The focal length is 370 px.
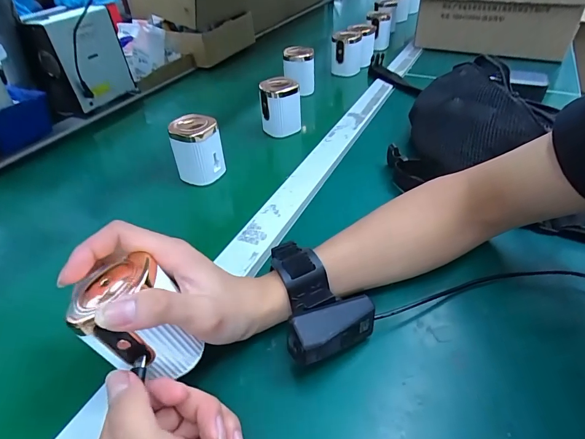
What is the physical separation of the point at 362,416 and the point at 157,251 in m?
0.194

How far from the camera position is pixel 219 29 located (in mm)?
816

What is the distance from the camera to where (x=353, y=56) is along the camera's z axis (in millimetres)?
763

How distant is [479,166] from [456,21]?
67.7cm

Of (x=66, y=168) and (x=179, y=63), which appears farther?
(x=179, y=63)

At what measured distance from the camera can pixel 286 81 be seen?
1.862ft

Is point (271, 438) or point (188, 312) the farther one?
point (271, 438)

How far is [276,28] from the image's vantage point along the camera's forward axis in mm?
1140

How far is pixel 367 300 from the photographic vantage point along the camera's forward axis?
0.943 ft

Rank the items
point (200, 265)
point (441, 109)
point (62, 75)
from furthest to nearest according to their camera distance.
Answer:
point (62, 75) → point (441, 109) → point (200, 265)

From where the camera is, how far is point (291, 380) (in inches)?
11.45

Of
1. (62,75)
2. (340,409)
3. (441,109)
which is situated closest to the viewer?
(340,409)

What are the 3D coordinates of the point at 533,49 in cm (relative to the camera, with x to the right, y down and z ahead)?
(60.9, -43.0, 94.3)

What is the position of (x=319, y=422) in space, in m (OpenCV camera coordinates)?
(0.020, 0.152, 0.279)

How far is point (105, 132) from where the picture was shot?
686 mm

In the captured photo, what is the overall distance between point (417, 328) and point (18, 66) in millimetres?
693

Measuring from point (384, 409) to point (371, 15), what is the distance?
2.785 feet

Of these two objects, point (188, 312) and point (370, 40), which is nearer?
point (188, 312)

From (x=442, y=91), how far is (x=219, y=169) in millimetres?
317

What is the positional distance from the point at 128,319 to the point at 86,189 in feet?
1.674

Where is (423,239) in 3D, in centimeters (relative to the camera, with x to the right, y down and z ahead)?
(11.3, 1.7, 32.0)

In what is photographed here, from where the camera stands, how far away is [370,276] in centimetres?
31.4

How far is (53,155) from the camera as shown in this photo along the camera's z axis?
0.601 m
